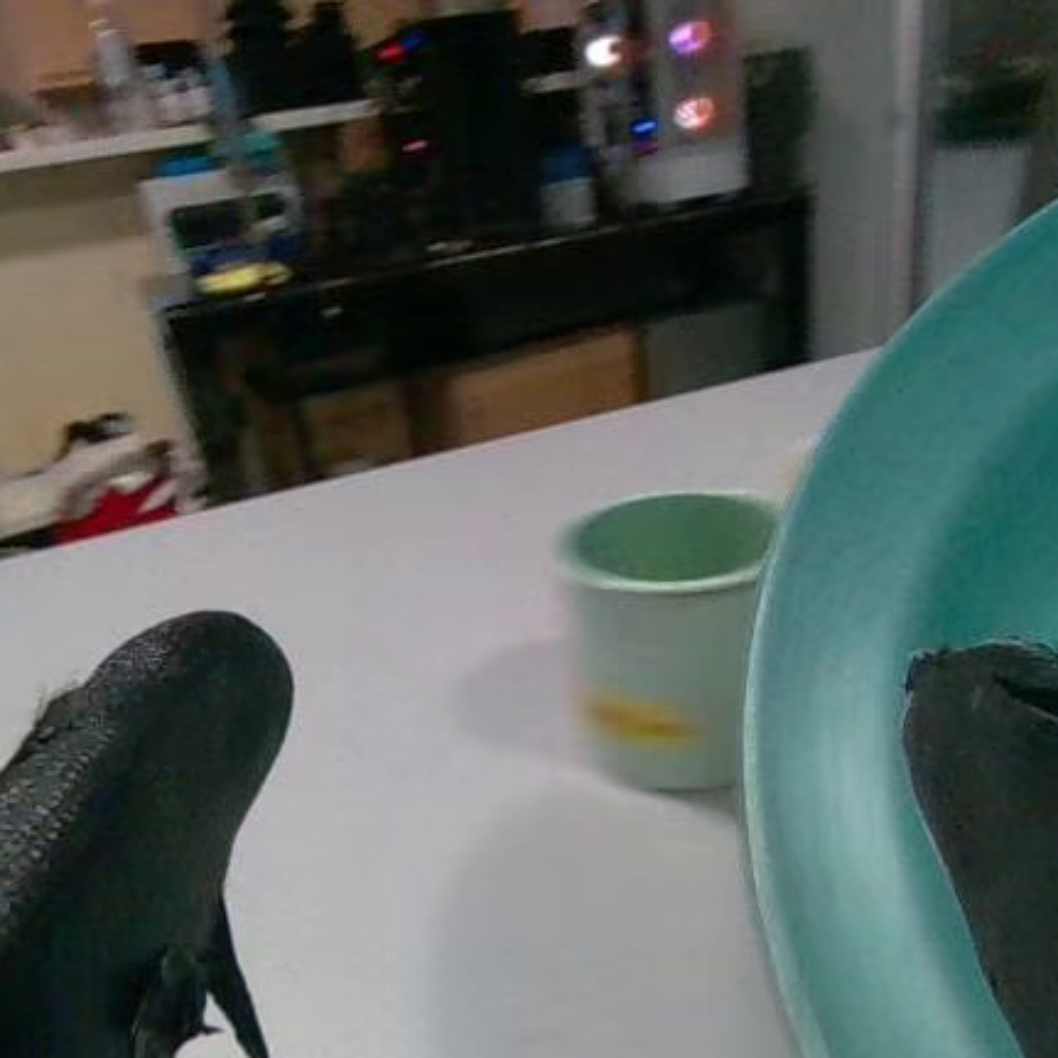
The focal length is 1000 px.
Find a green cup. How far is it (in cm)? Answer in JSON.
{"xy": [668, 634], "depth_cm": 32.3}
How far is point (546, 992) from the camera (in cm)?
28.0
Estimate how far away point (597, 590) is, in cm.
32.7
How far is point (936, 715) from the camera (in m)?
0.096
